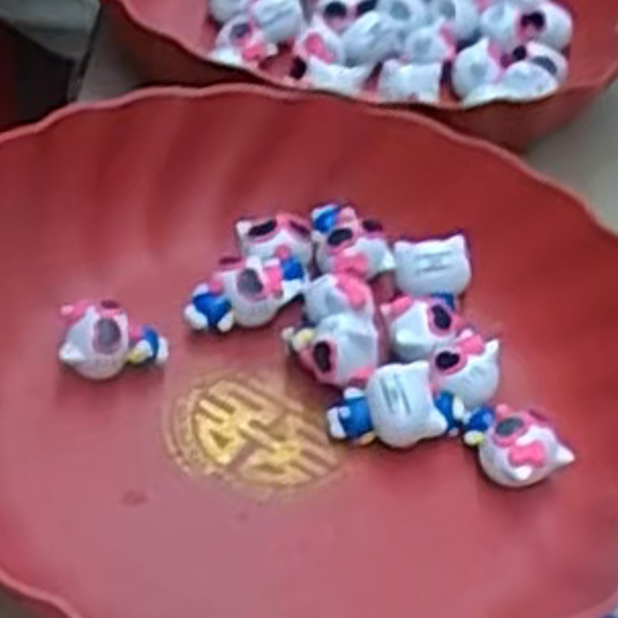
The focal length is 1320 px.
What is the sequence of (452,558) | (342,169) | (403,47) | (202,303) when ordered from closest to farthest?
(452,558) → (202,303) → (342,169) → (403,47)

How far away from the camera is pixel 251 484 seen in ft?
1.348

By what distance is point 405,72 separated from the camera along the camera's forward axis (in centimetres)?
57.0

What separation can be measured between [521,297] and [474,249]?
2.4cm

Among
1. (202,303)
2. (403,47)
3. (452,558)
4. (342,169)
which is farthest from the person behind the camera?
(403,47)

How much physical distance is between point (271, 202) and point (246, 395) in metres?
0.088

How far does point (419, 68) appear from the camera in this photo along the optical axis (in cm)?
57.1

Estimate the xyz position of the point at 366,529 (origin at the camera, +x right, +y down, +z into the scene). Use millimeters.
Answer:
(18, 68, 406)

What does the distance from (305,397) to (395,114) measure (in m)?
0.118

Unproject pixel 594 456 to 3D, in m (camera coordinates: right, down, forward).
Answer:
(0.092, 0.047, 0.427)

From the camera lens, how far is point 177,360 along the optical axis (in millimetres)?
442

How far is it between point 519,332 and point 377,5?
0.652 ft

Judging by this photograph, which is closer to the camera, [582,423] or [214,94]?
[582,423]

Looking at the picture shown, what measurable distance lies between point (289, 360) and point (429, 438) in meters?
0.055

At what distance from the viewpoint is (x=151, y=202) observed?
47.6 centimetres

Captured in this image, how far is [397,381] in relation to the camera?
421mm

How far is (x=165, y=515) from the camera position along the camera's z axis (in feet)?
1.304

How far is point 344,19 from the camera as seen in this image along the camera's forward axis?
59.6cm

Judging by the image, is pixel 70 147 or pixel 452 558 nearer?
pixel 452 558

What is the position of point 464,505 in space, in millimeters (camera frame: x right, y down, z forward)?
(49, 62, 416)

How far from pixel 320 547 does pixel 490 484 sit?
0.061 metres

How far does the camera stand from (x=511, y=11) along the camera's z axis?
61.3 cm

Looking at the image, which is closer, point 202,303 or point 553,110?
point 202,303
